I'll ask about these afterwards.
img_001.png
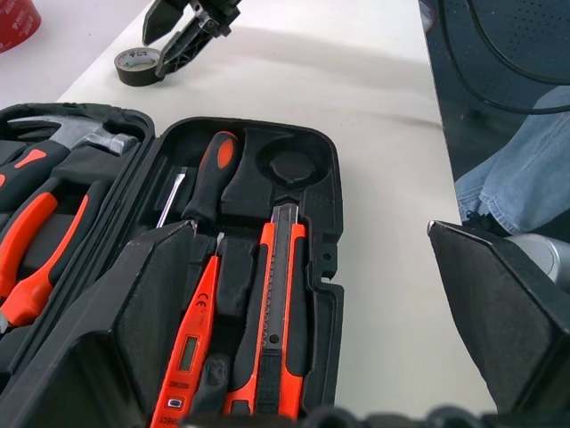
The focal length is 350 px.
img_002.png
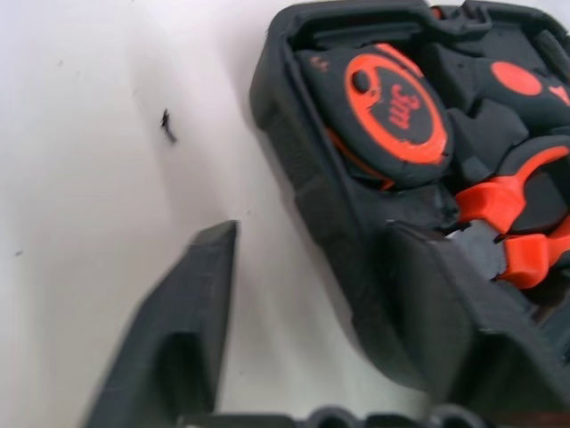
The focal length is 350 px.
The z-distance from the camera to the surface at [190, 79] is 12.6 cm.
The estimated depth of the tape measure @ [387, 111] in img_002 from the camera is 11.7 cm.
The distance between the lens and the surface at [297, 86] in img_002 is 10.8 cm.
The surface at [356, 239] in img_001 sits 25.2 cm from the camera.
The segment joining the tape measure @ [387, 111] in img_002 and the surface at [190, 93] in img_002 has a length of 6.9 cm.
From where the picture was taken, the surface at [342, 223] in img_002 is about 10.6 cm away.
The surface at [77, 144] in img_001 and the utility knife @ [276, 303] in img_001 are 20.8 cm apart.
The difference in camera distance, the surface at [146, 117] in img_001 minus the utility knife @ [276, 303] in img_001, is 9.5 cm.
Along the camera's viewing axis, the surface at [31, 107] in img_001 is 29.2 cm out.
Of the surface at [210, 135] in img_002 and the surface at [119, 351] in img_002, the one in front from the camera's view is the surface at [119, 351] in img_002.
